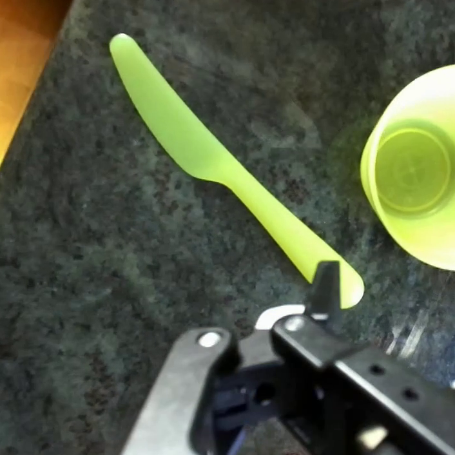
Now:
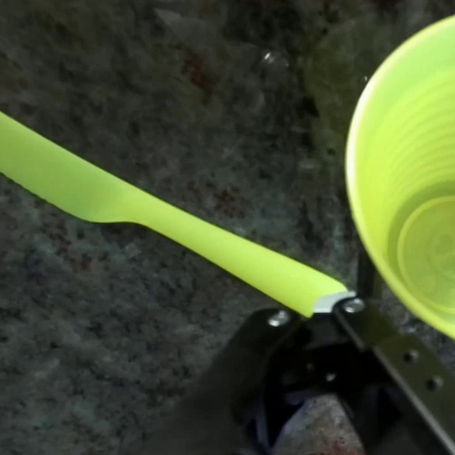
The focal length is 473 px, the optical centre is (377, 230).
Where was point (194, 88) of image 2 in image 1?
[298, 103]
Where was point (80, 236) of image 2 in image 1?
[177, 187]
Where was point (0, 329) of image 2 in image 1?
[80, 247]
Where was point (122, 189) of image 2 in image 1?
[224, 157]
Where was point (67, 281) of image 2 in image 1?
[151, 220]
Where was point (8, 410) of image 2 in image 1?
[46, 327]
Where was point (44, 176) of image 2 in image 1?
[174, 134]
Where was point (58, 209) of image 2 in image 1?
[171, 160]
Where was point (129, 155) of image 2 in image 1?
[237, 136]
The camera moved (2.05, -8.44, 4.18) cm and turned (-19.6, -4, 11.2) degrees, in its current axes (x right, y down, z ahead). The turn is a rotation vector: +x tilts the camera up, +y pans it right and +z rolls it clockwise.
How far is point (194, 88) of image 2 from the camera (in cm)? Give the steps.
Match in image 1: (298, 103)
Lens distortion: small
Without the rotation = (298, 103) rotated by (19.6, 4, -11.2) degrees = (278, -74)
Disparity in y = -74 - 88 = -162 px
Pixels from centre = -74 - 230 = -304 px
Depth = (focal length × move down - pixels from centre × move ahead) / disparity = (473 × (-8.44) - (-304) × 4.18) / (-162) = (-3992.12 - (-1270.72)) / (-162) = -2721.4 / (-162) = 16.8 cm
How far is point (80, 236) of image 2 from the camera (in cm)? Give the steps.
Match in image 1: (177, 187)
Lens distortion: small
Without the rotation = (177, 187) rotated by (19.6, 4, -11.2) degrees = (180, 57)
Disparity in y = 57 - 236 = -179 px
Pixels from centre = 57 - 230 = -173 px
Depth = (focal length × move down - pixels from centre × move ahead) / disparity = (473 × (-8.44) - (-173) × 4.18) / (-179) = (-3992.12 - (-723.14)) / (-179) = -3268.98 / (-179) = 18.3 cm
